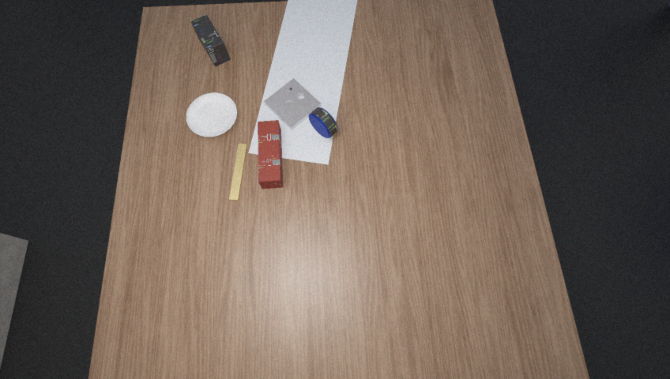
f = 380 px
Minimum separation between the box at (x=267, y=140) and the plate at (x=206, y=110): 8 cm
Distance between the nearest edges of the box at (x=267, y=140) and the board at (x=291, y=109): 2 cm
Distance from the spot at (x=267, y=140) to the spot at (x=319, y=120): 15 cm
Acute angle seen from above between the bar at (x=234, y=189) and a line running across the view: 86°
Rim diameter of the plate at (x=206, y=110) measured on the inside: 14 cm
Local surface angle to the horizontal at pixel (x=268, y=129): 0°
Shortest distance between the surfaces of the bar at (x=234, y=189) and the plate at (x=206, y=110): 5 cm
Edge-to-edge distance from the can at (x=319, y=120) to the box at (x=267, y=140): 8 cm
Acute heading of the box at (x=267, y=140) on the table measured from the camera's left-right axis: 85°
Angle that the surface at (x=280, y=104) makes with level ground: 0°
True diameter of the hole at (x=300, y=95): 2 cm
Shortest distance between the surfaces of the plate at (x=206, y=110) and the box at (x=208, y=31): 10 cm
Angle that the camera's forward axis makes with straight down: 20°
